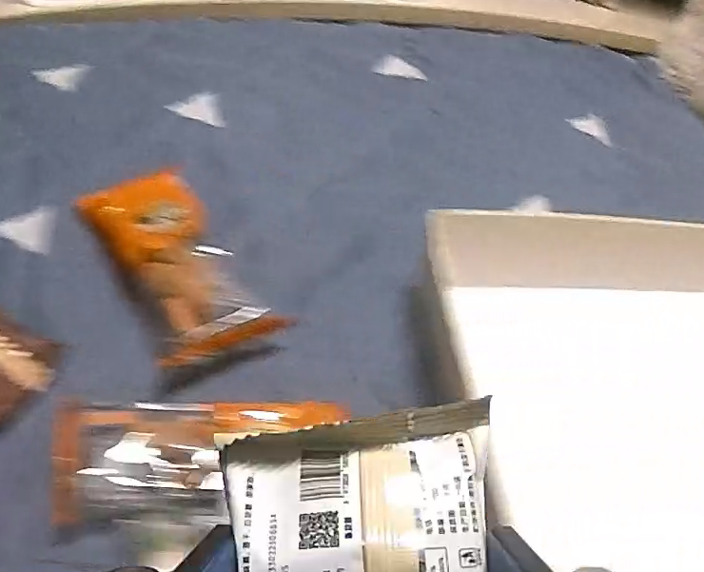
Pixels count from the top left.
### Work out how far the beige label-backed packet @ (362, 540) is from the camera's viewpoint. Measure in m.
0.127 meters

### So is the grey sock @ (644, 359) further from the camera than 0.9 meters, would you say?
Can't see any grey sock

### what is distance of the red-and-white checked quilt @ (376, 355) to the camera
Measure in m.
Not in the image

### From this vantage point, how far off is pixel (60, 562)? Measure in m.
0.255 meters

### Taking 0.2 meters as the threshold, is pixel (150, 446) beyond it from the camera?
Yes

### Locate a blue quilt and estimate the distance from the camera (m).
(272, 130), 0.467 meters

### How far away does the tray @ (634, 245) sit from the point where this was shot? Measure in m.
0.397 meters

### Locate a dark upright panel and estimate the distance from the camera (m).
No dark upright panel in view

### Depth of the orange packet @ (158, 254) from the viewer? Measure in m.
0.350 meters

